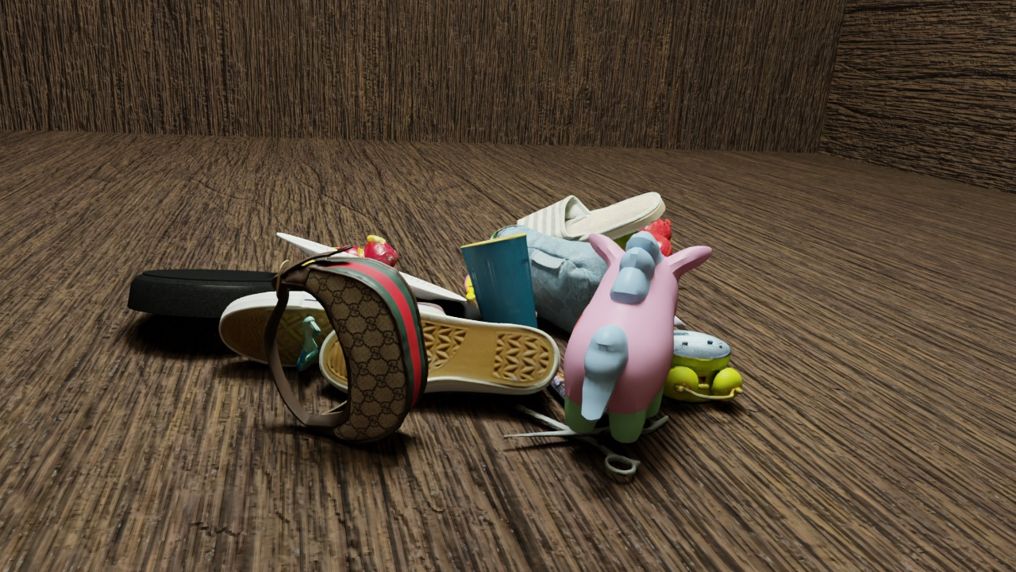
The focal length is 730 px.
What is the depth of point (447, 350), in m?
0.688
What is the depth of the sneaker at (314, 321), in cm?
78.9
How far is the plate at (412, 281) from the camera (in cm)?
90.0
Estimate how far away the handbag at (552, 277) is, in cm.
92.6
